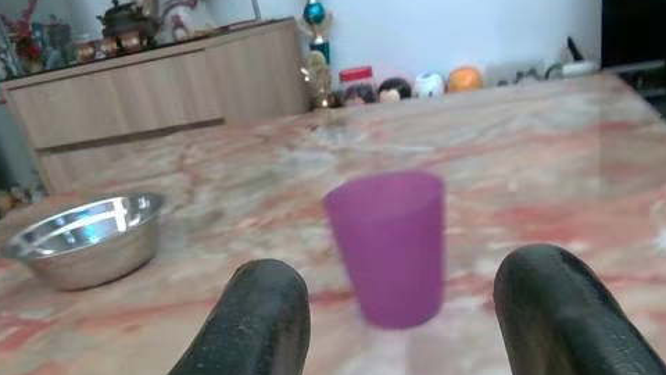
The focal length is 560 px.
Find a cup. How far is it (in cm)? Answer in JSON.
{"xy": [389, 249], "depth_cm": 31.7}
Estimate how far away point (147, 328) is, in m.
0.414
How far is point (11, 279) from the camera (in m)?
0.558
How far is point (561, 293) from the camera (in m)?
0.081
